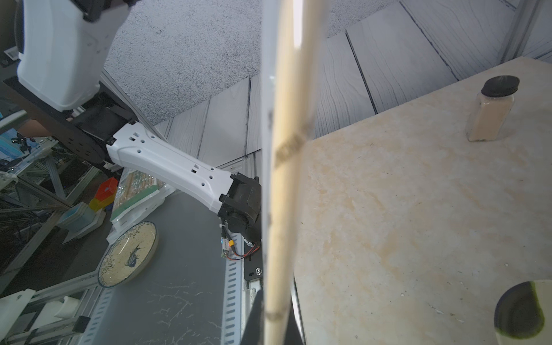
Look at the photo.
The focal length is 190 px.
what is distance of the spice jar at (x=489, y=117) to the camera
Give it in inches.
13.9 inches
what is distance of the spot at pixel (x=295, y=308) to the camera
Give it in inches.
12.8 inches
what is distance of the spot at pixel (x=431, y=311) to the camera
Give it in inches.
10.4 inches
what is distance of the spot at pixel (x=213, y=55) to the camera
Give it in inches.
18.2 inches
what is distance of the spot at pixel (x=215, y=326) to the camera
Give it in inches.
13.7 inches
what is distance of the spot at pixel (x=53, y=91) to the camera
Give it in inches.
8.9 inches
